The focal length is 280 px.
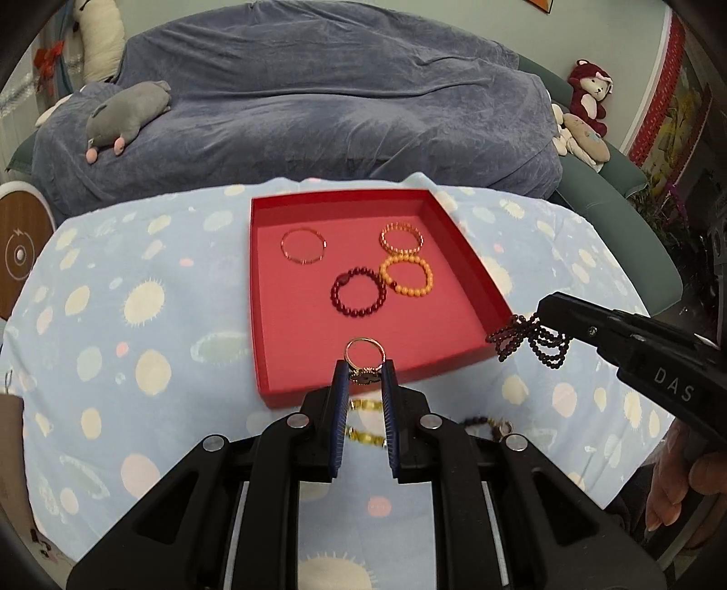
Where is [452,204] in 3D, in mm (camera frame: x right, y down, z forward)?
(138, -142, 407)

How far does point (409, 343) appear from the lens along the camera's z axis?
275mm

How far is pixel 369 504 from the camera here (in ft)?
0.587

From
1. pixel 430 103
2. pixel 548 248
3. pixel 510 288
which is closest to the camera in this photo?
pixel 510 288

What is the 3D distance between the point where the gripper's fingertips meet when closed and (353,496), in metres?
0.136

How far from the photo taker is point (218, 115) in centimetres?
74.4

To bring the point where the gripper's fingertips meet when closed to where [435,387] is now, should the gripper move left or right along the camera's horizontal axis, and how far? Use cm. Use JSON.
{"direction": "right", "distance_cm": 6.8}

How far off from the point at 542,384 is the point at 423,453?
0.276m

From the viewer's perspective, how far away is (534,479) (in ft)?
0.173

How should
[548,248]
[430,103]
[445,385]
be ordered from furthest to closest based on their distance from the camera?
[430,103], [548,248], [445,385]

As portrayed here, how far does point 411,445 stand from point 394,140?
91.1 centimetres

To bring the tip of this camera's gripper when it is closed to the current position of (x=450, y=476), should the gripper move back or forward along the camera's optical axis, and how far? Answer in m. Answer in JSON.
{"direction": "back", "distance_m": 0.075}

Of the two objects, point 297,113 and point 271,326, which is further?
point 297,113

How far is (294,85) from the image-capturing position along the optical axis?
2.914 feet

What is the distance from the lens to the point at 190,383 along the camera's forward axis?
0.700ft

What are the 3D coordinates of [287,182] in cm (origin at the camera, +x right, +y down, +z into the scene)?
(-12.1, -18.0, 41.0)

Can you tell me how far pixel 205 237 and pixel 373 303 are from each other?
23.8 cm

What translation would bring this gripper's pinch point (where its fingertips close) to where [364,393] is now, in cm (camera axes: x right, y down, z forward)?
(0.1, 5.2, 10.5)

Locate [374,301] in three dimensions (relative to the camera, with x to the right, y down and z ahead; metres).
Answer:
(0.011, 0.006, 0.302)

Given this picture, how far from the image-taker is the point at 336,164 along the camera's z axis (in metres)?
0.807

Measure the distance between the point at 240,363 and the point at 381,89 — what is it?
1.205 m

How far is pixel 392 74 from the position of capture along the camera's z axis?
0.934 metres

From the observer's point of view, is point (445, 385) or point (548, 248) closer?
point (445, 385)

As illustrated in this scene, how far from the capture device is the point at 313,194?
33.2 centimetres

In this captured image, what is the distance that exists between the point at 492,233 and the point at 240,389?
1.390 feet

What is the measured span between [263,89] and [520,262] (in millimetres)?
1145

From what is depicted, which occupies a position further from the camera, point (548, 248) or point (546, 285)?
point (548, 248)
